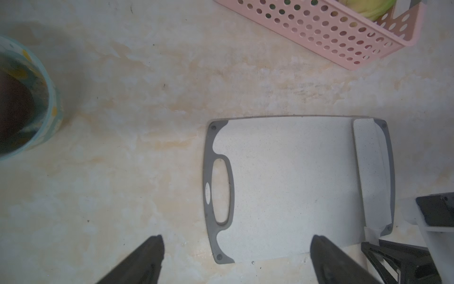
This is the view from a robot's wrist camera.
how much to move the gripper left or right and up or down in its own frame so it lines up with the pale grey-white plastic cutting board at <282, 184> Right by 8.3 cm / down by 7.6 cm.
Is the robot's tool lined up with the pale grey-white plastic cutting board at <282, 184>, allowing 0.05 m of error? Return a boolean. False
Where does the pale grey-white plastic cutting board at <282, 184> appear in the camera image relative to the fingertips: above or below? Above.
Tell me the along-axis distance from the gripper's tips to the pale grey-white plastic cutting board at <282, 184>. 13.5 cm.
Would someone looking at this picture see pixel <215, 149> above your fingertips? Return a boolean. True.
